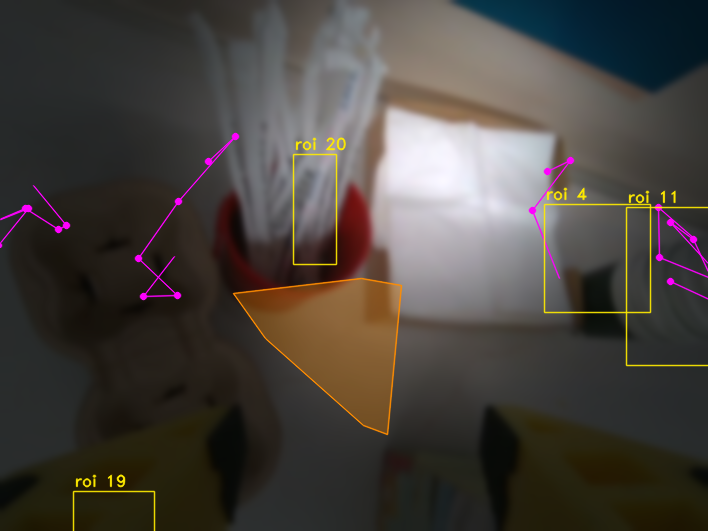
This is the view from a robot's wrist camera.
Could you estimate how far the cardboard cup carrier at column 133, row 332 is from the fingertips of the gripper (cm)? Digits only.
21.0
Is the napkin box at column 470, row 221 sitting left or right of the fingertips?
right
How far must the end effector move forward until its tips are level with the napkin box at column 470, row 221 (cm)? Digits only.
32.8
